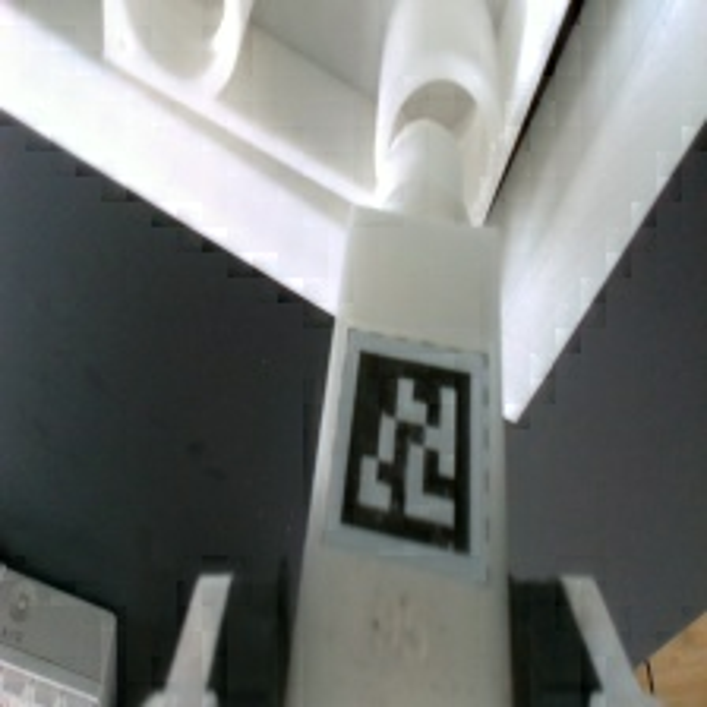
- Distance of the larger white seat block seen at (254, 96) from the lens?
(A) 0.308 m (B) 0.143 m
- (B) 0.143 m
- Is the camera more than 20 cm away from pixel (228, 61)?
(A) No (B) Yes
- (A) No
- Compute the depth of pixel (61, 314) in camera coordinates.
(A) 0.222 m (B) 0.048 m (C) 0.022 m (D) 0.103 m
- (A) 0.222 m
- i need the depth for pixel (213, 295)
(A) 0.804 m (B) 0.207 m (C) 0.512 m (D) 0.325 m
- (B) 0.207 m
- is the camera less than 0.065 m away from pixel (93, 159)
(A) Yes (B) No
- (B) No
